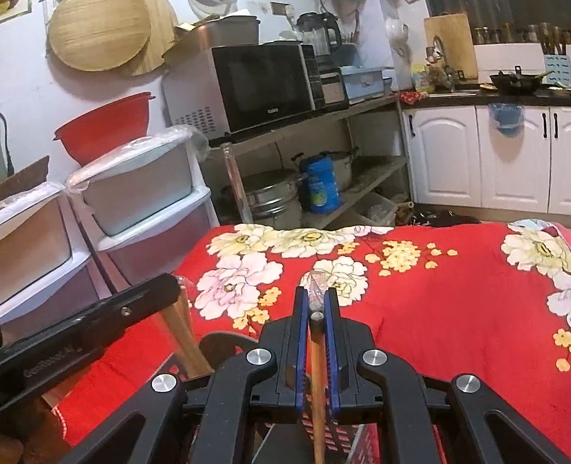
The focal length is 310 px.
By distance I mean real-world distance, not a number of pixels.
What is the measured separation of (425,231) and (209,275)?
405 millimetres

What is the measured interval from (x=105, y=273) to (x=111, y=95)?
1.934ft

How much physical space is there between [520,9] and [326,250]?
215.6cm

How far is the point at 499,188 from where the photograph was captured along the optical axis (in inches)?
52.60

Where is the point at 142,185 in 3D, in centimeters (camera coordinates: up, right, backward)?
(10.5, -34.0, -65.7)

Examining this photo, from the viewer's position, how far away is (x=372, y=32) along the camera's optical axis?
5.174ft

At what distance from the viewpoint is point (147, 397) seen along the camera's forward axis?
6.1 centimetres

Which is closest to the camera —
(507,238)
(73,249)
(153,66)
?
(507,238)

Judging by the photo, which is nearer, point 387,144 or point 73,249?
point 73,249

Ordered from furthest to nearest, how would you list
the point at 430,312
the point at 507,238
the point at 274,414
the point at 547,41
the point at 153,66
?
the point at 547,41 > the point at 153,66 > the point at 507,238 > the point at 430,312 > the point at 274,414

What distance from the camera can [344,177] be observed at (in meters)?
1.23

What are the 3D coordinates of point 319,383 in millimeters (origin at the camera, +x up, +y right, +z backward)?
(-61, 13, -112)

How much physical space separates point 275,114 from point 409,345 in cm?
79.3

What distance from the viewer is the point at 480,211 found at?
1.48 m

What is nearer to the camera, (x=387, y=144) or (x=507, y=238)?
(x=507, y=238)

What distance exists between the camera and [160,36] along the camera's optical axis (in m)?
0.87

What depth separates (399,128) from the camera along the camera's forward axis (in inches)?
61.08

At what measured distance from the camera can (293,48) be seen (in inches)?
36.06

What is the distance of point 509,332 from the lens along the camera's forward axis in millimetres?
265

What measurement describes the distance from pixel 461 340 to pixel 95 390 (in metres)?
0.51

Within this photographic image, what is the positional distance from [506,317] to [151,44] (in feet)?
3.98

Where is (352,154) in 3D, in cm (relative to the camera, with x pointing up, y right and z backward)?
(32.4, 27.7, -121.7)
